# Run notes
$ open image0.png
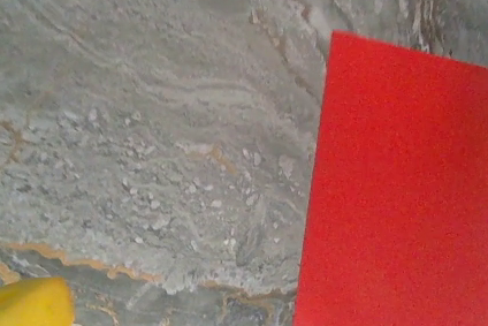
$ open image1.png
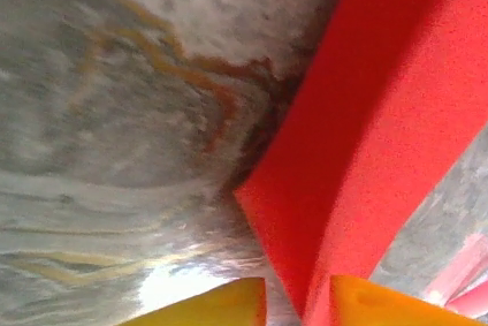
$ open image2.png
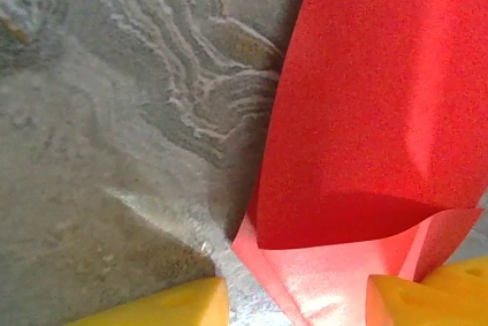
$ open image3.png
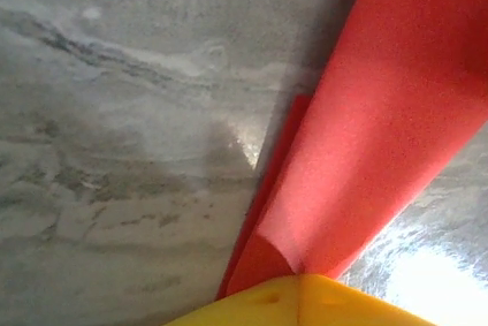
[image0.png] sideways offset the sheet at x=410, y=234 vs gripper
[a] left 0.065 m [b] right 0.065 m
[b] right 0.065 m
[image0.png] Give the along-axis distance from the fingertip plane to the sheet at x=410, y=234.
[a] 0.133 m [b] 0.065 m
[a] 0.133 m
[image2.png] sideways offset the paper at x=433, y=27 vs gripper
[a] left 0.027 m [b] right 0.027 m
[b] right 0.027 m
